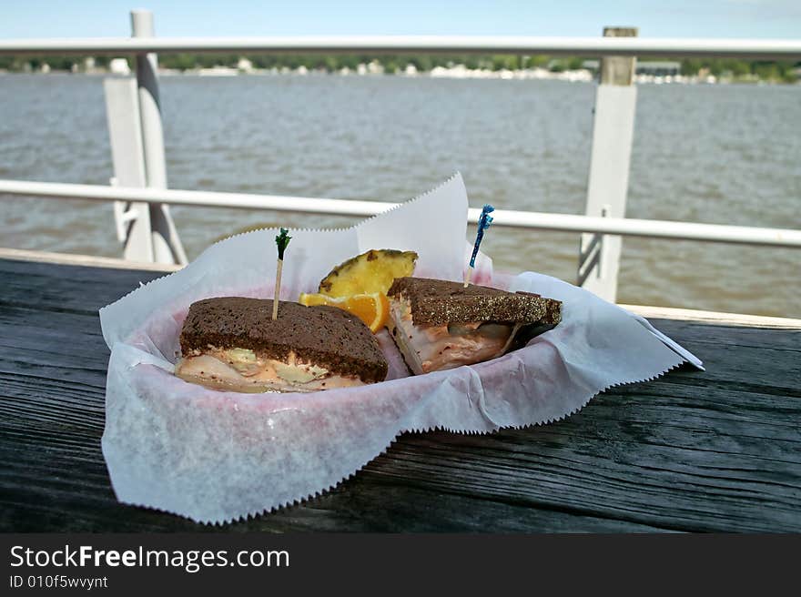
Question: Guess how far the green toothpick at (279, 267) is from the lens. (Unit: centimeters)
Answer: 59.6

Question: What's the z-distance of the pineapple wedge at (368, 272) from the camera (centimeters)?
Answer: 69.1

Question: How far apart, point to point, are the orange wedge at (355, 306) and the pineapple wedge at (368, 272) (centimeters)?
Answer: 2.7

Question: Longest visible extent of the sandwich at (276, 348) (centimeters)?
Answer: 11.3

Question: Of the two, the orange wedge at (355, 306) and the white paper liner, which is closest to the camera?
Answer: white paper liner

